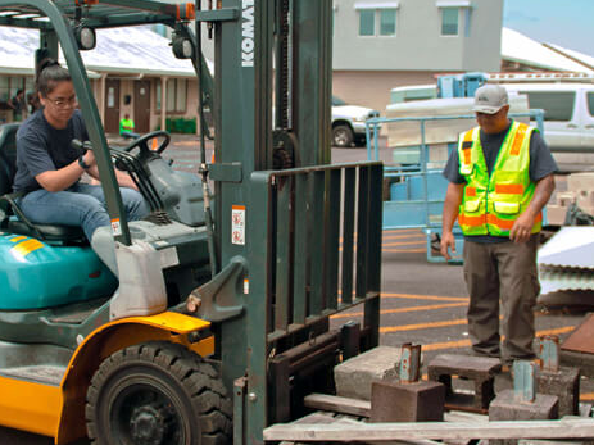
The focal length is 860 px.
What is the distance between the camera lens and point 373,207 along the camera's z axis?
4.61 meters

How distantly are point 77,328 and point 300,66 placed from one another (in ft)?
5.73

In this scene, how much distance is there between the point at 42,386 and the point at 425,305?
4.78 m

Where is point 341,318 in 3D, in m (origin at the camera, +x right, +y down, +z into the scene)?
(0.40, 0.86, 7.70)

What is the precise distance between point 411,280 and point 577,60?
2553 inches

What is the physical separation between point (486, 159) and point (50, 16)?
3018 mm

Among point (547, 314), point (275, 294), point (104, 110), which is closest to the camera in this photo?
point (275, 294)

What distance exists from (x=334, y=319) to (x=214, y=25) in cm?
413

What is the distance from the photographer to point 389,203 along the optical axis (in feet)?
33.8

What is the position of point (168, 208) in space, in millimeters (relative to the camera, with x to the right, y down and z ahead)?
(-693, -76, 4591)

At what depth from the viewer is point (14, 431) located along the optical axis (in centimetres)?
511

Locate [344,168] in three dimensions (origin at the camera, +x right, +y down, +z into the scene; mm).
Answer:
(235, -268, 4271)

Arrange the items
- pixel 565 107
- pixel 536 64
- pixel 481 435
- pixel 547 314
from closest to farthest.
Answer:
1. pixel 481 435
2. pixel 547 314
3. pixel 565 107
4. pixel 536 64

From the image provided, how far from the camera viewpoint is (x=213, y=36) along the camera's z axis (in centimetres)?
406

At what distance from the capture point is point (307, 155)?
4.36 m

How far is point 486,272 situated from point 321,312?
204cm

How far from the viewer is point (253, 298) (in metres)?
3.72

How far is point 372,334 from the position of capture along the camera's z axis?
4.86 meters

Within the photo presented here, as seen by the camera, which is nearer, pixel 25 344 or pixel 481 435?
pixel 481 435

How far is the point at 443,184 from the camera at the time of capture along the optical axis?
10328mm

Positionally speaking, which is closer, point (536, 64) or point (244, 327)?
point (244, 327)

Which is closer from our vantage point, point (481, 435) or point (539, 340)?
point (481, 435)

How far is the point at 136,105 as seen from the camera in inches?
1440
